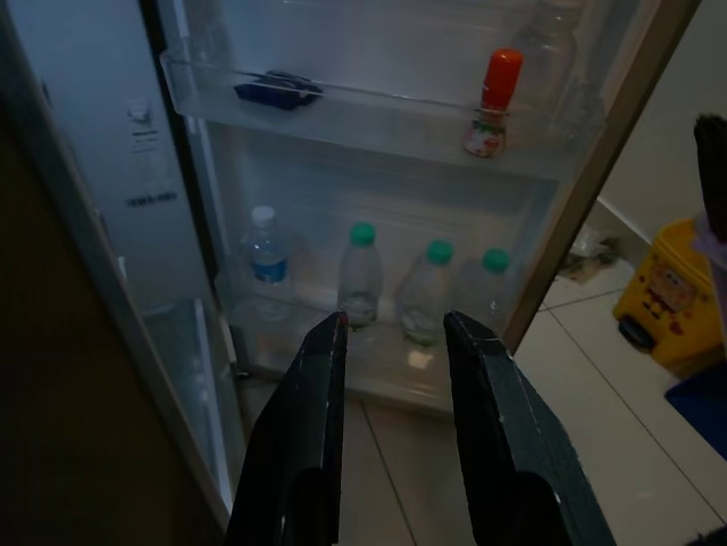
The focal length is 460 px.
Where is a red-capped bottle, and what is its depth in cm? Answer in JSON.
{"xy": [485, 133], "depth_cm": 38.0}
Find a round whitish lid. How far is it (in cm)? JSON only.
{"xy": [264, 215], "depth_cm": 51.6}
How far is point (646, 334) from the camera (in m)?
0.978
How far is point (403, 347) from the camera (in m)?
0.599
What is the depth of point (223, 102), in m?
0.425
